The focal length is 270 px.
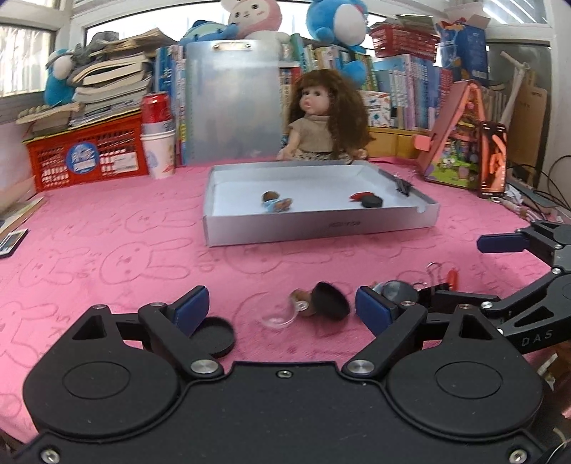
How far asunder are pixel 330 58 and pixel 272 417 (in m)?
0.76

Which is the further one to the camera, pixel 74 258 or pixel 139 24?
pixel 139 24

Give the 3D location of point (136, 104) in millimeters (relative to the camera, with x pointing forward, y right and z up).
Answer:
(475, -323, 263)

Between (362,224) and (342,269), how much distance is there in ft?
0.25

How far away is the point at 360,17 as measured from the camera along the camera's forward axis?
0.57 m

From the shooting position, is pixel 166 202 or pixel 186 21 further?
pixel 186 21

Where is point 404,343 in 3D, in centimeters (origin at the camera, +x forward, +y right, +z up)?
(7.0, 3.7, -3.7)

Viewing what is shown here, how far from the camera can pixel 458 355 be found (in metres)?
0.06

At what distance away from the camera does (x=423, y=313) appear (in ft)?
0.28

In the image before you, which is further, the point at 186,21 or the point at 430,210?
the point at 186,21

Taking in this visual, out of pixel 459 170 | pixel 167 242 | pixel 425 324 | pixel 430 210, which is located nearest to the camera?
pixel 425 324

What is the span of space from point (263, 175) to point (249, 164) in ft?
0.11

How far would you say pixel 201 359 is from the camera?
0.06 metres

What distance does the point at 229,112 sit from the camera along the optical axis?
57.8 centimetres

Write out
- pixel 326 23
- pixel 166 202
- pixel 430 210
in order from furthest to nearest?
pixel 326 23
pixel 166 202
pixel 430 210

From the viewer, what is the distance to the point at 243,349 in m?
0.17

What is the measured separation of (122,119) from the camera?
48.2 cm

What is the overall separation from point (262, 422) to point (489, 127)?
2.051ft

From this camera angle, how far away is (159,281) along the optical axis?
225 millimetres

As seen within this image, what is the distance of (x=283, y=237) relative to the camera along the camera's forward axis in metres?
0.29

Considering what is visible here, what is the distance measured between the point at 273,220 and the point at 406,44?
2.349ft

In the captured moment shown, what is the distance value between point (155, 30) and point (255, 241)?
530 mm

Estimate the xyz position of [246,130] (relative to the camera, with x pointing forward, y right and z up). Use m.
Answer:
(0.598, -0.089, 0.223)
